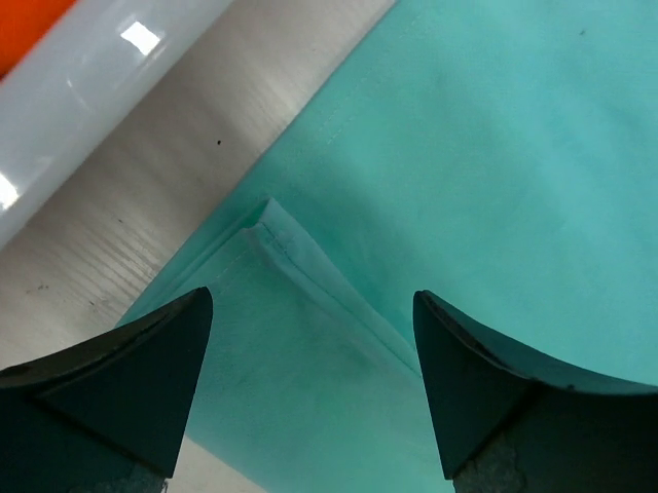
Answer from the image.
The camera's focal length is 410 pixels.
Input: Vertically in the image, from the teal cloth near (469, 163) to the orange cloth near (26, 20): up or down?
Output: up
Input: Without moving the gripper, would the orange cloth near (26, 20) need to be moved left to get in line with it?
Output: no
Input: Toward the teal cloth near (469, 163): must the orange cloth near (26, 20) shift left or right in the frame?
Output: right
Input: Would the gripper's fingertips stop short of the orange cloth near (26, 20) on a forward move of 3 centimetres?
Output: yes
